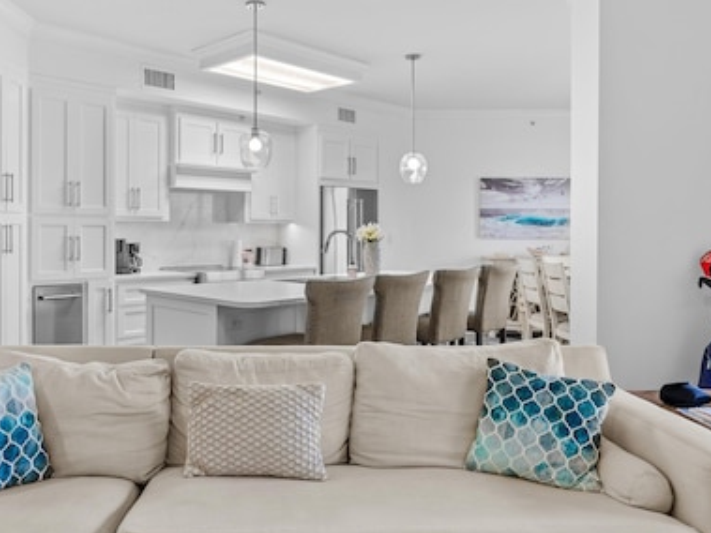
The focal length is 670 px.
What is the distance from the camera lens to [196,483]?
6.94 feet

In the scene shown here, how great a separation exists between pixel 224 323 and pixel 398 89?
3872 millimetres

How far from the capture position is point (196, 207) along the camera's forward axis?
20.7 ft

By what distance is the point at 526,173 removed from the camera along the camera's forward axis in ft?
26.4

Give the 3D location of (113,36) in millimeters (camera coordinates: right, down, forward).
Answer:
(-1791, -1700, 4766)

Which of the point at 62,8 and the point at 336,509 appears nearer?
the point at 336,509

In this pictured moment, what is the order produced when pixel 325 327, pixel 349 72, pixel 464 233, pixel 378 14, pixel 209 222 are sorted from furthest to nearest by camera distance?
1. pixel 464 233
2. pixel 209 222
3. pixel 349 72
4. pixel 378 14
5. pixel 325 327

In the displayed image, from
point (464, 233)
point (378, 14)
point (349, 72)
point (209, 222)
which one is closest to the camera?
point (378, 14)

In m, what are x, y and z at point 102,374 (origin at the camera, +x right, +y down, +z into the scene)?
(-0.88, 0.37, 2.29)

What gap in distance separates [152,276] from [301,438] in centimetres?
366

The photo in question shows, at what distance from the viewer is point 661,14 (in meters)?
3.58

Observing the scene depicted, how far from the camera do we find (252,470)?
85.6 inches

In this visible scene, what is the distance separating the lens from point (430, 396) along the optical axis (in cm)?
242

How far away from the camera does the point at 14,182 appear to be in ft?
13.8

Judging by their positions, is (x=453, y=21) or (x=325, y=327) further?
(x=453, y=21)

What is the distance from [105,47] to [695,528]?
471cm

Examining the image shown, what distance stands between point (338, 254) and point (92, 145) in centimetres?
306

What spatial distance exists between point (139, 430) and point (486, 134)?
21.4ft

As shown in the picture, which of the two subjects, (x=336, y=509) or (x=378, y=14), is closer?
(x=336, y=509)

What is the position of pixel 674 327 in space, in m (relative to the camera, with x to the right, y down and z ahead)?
(1.65, 0.31, 3.68)

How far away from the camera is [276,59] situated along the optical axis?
4.75 m

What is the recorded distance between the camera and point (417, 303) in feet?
13.5

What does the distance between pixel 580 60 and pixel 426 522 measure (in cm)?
282
